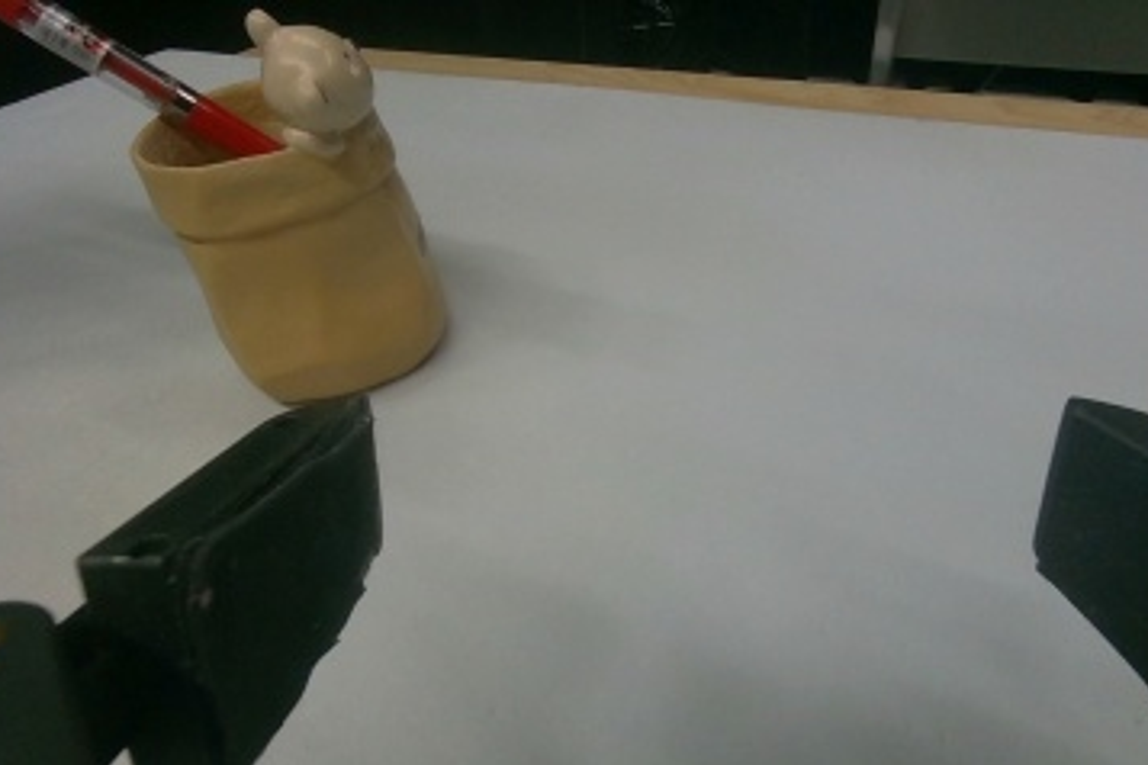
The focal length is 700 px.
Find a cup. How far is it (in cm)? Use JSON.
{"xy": [300, 274], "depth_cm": 19.5}
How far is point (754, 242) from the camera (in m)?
0.276
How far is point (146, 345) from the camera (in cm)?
25.6
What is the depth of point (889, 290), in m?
0.244
